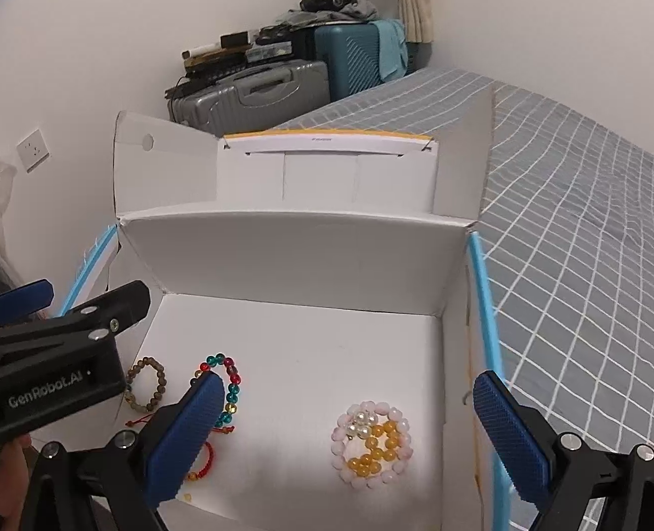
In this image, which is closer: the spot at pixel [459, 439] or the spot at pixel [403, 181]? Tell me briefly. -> The spot at pixel [459, 439] is in front.
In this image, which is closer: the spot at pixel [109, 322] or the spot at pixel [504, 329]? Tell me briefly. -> The spot at pixel [109, 322] is in front.
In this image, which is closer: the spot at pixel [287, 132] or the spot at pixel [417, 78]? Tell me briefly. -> The spot at pixel [287, 132] is in front.
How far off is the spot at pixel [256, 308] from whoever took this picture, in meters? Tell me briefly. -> About 0.320m from the camera.
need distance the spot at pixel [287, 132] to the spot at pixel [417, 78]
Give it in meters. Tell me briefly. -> Approximately 0.732m.
